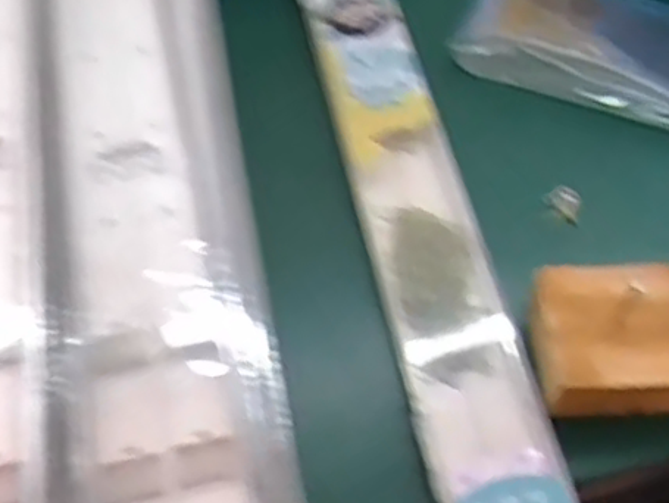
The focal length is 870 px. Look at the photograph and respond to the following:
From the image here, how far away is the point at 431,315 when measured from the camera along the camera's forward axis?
0.446 metres

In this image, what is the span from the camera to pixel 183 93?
1.337ft

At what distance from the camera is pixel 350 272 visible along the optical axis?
51.8cm

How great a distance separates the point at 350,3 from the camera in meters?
0.570

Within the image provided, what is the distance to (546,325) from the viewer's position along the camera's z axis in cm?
42.4

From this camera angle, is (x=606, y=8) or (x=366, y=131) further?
(x=606, y=8)

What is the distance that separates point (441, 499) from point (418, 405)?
0.050m

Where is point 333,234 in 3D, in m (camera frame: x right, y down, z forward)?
(-0.001, -0.010, 0.536)

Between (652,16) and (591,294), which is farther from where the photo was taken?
(652,16)

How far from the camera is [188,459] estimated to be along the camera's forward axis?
301 mm

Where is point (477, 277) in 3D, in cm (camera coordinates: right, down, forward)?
(7.5, 1.4, 45.7)

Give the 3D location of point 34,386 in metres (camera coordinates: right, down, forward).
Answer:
(-0.096, 0.043, 0.288)

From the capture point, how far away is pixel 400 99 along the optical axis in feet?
1.727

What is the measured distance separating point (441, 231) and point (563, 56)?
160 mm

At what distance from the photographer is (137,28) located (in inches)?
16.77

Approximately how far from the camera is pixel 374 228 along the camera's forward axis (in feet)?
1.600

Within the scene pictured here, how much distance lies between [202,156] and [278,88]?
201 millimetres

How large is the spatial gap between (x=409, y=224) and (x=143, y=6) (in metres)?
0.179

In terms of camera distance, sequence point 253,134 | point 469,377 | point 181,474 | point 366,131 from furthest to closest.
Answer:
point 253,134, point 366,131, point 469,377, point 181,474

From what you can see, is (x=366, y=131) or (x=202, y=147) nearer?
(x=202, y=147)

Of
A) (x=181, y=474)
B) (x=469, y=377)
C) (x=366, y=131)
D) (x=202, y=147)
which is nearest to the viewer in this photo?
(x=181, y=474)

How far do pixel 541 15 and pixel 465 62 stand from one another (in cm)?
7.6
